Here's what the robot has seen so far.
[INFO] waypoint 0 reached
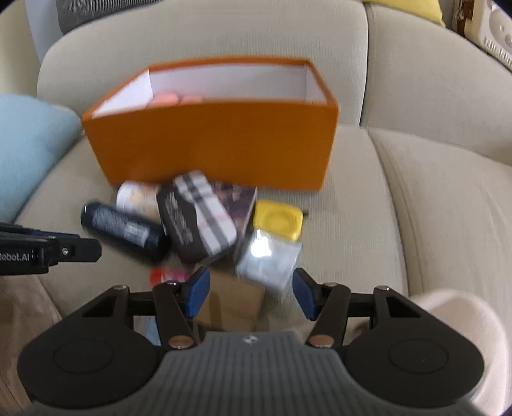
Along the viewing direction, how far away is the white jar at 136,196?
10 in.
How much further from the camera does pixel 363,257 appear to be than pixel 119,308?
7 in.
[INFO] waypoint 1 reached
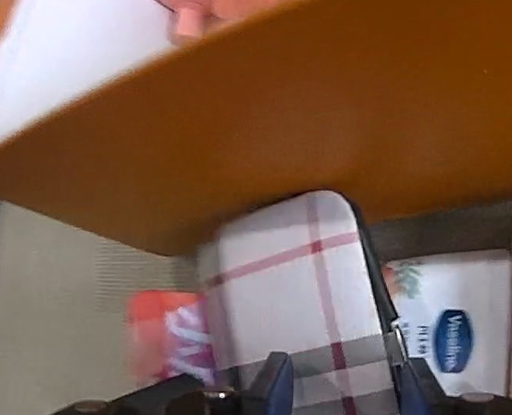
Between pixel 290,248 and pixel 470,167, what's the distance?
2 in.
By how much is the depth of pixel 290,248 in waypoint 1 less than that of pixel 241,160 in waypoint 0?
3 in.
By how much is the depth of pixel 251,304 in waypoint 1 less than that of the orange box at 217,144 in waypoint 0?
2 in.
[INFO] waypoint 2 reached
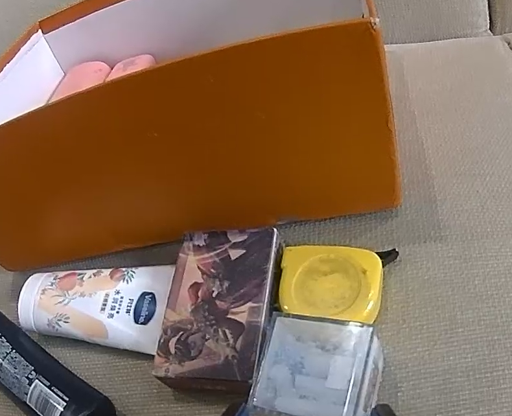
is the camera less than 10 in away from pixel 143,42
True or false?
False.
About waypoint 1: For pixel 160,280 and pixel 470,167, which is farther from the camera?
Pixel 160,280.
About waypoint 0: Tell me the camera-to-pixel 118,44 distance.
14 in.
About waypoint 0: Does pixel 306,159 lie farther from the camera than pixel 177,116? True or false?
True.
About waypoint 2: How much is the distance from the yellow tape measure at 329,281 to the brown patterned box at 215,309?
2 in.
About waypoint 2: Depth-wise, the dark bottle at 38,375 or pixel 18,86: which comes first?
The dark bottle at 38,375.
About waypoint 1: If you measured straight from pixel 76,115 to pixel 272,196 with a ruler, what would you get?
3 in.
